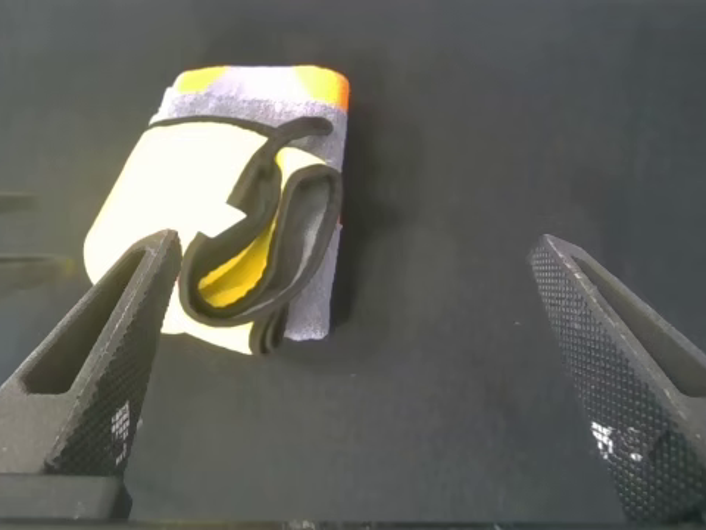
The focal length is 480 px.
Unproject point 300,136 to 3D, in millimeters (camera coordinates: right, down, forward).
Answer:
(-34, -83, 307)

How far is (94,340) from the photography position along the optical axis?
0.308ft

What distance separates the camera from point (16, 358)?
0.434 meters

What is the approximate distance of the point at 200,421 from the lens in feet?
1.264

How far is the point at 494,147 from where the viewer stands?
35.3cm

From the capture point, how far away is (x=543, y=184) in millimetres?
343

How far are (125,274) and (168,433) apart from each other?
33.1 cm

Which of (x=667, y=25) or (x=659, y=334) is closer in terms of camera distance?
(x=659, y=334)

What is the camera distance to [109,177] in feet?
1.400

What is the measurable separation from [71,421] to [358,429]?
0.996ft

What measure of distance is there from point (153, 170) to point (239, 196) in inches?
2.80

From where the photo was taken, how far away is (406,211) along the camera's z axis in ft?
1.195

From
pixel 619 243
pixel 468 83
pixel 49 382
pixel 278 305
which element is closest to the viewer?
pixel 49 382

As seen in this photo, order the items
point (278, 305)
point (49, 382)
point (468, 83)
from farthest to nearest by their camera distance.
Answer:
point (468, 83) → point (278, 305) → point (49, 382)

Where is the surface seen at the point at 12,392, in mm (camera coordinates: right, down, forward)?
(-58, 22, 77)

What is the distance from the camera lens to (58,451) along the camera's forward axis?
0.068 metres

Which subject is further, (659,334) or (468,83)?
(468,83)

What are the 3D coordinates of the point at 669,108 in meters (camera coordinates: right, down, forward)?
(0.209, -0.103, 0.328)

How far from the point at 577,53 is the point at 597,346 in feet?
1.016

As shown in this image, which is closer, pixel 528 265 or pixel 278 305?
pixel 278 305

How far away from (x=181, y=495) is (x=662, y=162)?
1.423 ft

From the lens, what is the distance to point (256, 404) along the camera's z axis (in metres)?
0.377

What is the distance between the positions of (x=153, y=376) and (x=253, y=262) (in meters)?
0.190
